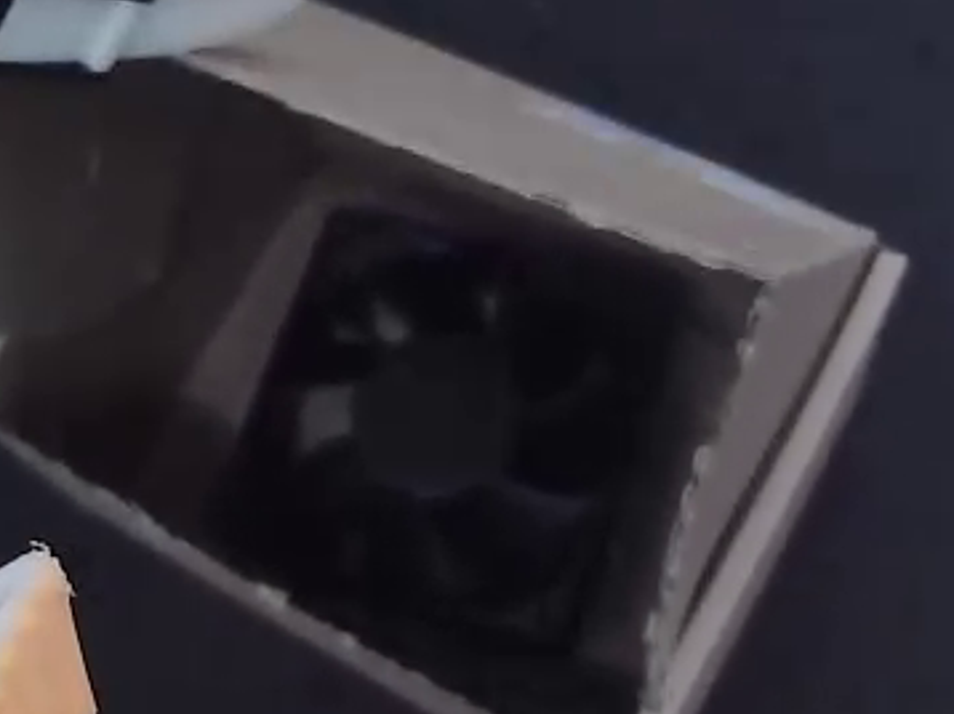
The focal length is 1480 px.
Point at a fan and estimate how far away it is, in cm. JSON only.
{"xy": [446, 419], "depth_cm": 36.8}
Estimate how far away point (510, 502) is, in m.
0.36
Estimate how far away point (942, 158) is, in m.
0.42
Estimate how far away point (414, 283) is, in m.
0.39
